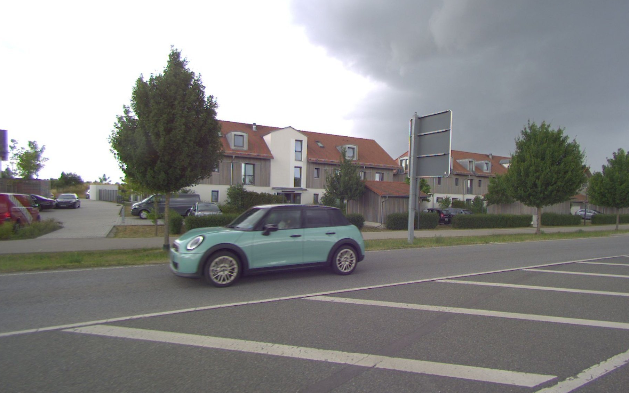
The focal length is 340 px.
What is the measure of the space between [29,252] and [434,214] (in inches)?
954

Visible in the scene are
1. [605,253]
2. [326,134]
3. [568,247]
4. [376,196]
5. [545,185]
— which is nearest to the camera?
[605,253]

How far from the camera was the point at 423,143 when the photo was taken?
16.1 meters

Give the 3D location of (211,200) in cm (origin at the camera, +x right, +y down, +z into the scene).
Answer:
(-1025, 37, 3430)

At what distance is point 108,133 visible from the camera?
1138cm

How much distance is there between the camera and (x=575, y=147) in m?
21.6

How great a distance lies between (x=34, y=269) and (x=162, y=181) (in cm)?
515

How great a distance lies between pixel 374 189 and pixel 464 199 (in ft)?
106

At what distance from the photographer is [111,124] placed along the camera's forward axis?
1150 centimetres

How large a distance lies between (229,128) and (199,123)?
910 inches

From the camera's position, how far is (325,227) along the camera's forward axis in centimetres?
708

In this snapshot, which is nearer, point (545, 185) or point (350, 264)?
point (350, 264)

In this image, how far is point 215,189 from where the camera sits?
1365 inches

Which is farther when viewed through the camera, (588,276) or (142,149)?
(142,149)

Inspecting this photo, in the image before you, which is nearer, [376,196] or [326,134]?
[376,196]

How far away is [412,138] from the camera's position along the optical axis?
16.4m

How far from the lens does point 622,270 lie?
25.9 ft

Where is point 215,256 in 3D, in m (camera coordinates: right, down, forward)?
(-1.87, 1.09, 6.52)

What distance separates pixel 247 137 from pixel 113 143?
27.1 metres

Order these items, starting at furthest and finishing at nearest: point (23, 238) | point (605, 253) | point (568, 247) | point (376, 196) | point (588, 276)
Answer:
point (376, 196), point (23, 238), point (568, 247), point (605, 253), point (588, 276)

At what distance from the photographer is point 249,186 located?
36094 mm

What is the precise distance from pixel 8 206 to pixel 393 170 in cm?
4626

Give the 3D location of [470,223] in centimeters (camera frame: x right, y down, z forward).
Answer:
(1330, 220, 2892)
